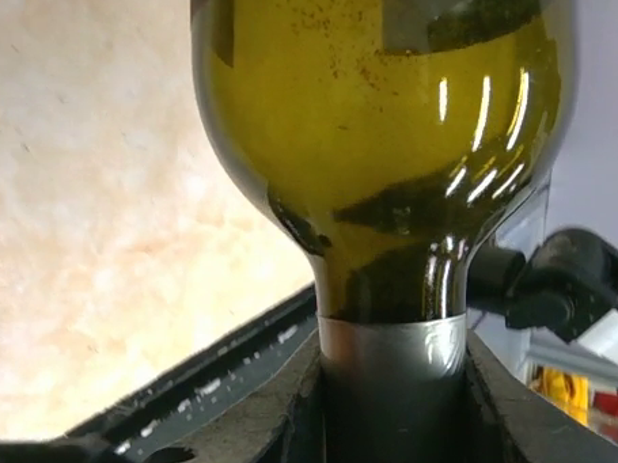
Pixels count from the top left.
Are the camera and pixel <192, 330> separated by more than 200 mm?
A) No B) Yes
B) Yes
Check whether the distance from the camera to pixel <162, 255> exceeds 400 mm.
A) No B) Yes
A) No
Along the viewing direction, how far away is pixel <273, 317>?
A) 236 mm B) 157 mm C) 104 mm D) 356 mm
D) 356 mm
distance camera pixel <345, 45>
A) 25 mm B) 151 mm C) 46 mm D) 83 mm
D) 83 mm
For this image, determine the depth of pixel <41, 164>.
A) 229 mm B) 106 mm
A) 229 mm
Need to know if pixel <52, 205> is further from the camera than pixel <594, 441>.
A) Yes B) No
A) Yes
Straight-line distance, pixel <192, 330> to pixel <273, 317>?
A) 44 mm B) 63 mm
B) 63 mm
